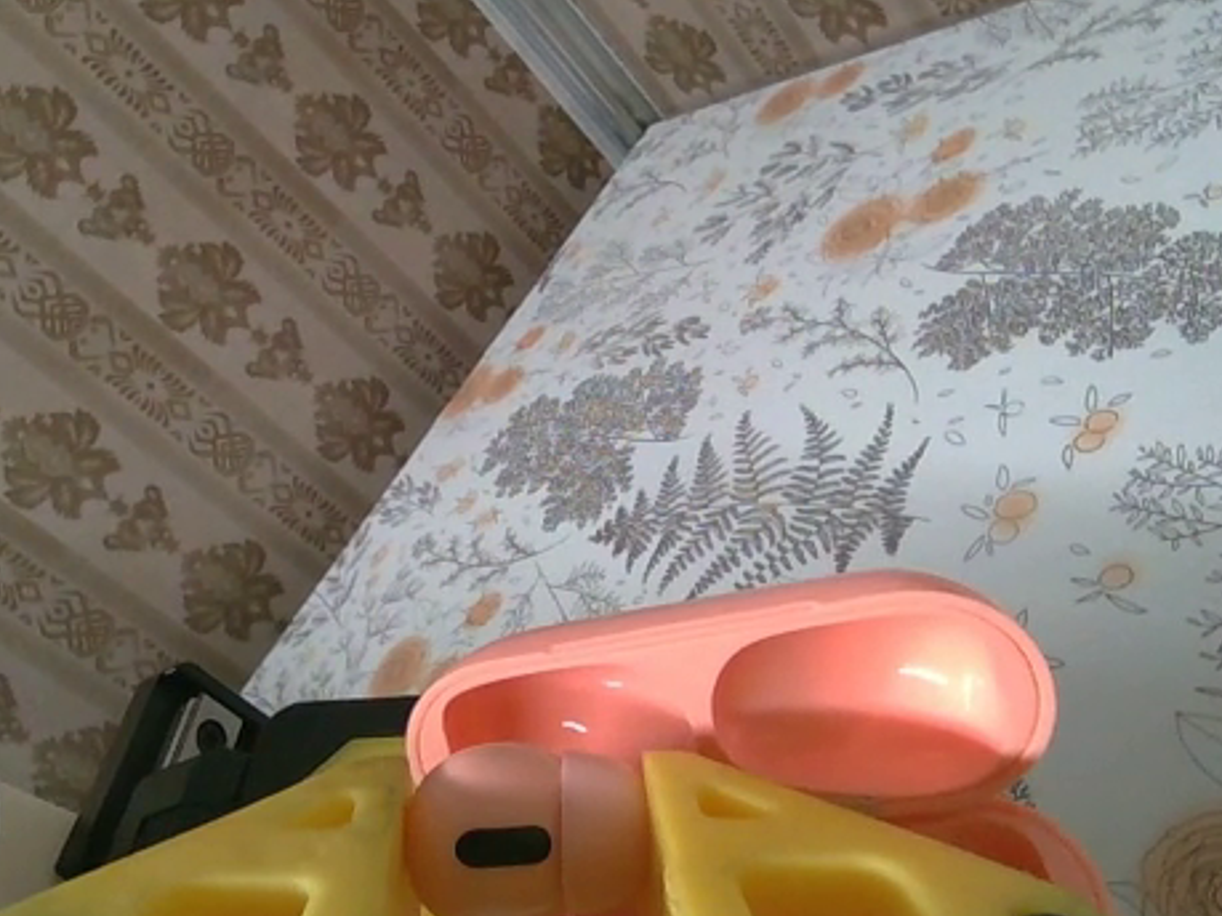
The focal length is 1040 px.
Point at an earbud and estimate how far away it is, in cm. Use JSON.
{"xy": [525, 840], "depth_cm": 8.0}
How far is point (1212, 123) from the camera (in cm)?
37.2
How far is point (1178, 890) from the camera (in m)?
0.23
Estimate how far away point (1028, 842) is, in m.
0.09
